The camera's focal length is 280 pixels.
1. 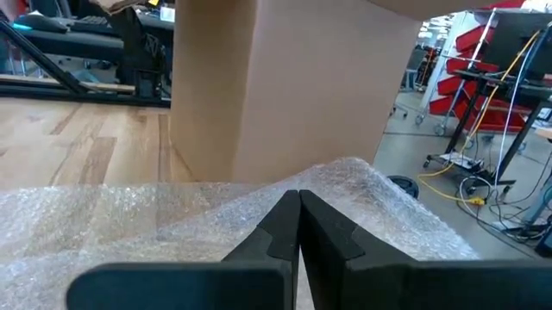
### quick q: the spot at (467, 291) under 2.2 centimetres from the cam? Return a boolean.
False

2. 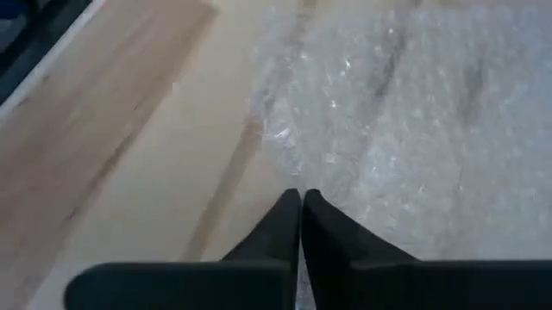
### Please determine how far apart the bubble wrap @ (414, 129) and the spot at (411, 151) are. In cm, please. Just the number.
1.1

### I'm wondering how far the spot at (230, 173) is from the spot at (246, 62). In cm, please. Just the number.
5.0

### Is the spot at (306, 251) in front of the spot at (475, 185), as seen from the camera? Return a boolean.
True

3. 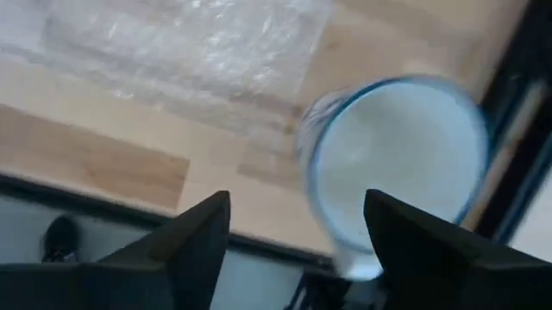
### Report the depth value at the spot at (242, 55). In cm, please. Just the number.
20.9

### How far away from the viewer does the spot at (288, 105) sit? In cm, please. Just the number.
22.2

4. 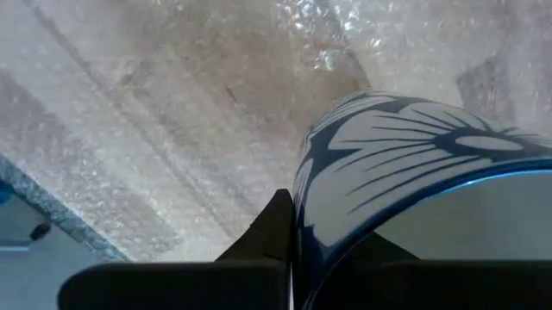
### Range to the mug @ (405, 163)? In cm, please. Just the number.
6.7

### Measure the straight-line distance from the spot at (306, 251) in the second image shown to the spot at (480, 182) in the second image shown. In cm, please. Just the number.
8.7

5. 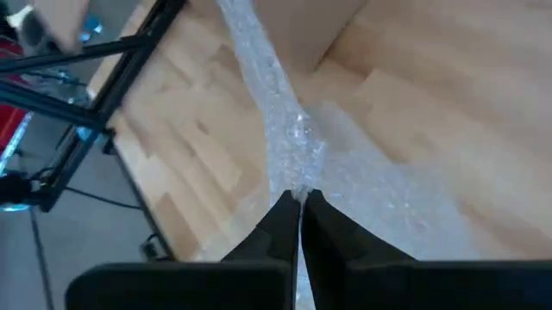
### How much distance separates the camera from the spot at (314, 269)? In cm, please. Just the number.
8.3

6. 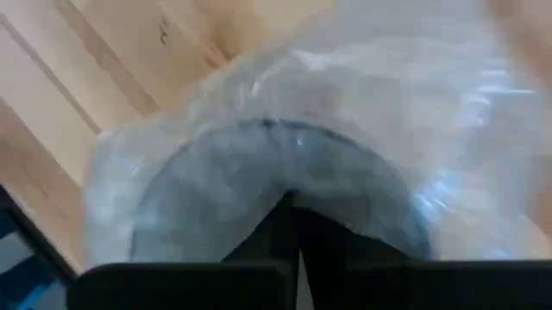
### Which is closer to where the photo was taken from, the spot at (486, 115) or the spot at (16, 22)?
spot at (486, 115)

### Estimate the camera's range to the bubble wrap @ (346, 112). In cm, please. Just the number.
17.3

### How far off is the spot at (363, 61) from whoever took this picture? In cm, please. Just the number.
16.7

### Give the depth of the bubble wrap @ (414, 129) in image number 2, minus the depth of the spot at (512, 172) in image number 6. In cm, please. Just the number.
-3.9

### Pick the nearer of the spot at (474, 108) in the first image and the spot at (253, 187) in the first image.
spot at (253, 187) in the first image

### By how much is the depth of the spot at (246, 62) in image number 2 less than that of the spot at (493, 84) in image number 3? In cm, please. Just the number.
10.8

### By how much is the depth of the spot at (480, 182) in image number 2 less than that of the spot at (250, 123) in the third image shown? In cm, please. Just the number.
10.1

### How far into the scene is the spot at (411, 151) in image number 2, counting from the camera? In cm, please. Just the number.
12.1

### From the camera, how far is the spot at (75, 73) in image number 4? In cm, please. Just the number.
16.4

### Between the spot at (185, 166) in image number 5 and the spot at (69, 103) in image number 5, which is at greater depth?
spot at (69, 103) in image number 5

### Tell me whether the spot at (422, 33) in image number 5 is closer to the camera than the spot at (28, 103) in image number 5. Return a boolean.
True

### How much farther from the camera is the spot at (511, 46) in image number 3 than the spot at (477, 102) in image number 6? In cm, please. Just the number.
6.6

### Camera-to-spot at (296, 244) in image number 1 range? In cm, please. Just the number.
6.6

